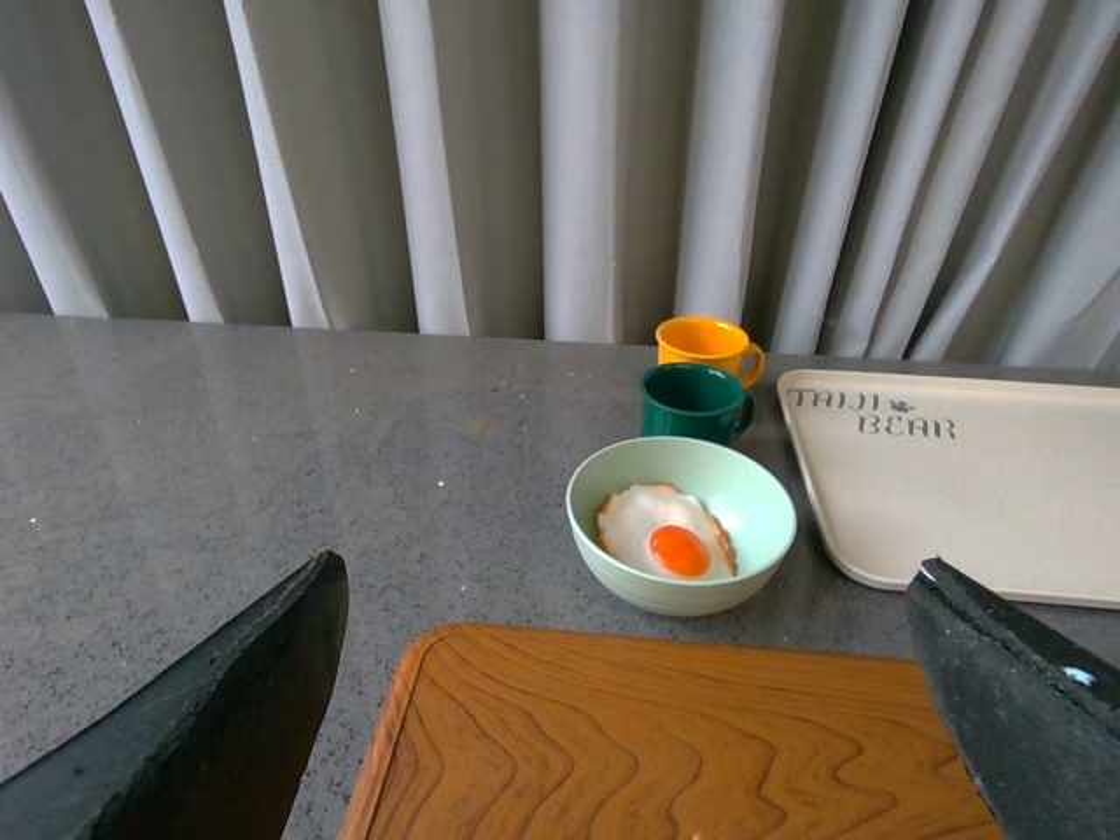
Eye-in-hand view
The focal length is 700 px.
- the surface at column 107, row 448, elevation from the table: 0.0cm.
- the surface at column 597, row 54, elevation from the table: 26.0cm.
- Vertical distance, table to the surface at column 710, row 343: 4.0cm.
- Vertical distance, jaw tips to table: 23.0cm.
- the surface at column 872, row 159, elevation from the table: 18.1cm.
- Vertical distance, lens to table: 30.3cm.
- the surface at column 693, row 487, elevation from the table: 2.6cm.
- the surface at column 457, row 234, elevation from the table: 11.3cm.
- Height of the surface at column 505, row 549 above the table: 0.0cm.
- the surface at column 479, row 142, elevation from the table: 18.8cm.
